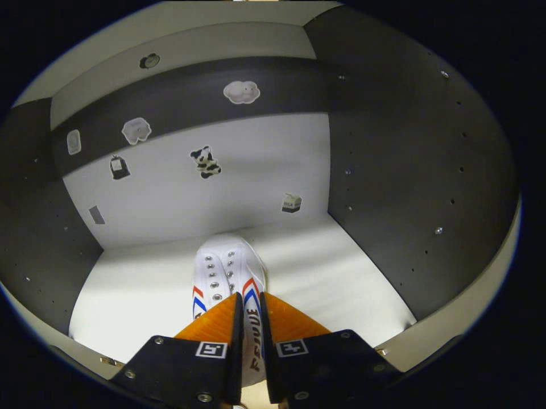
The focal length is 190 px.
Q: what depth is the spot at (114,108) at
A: 17.2 cm.
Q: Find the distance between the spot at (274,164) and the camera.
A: 31.7 cm.
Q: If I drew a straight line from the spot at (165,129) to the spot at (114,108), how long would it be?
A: 12.1 cm.
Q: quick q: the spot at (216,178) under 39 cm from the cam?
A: Yes.
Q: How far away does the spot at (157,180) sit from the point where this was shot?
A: 27.2 cm.
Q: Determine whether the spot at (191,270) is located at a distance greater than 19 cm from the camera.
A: Yes.
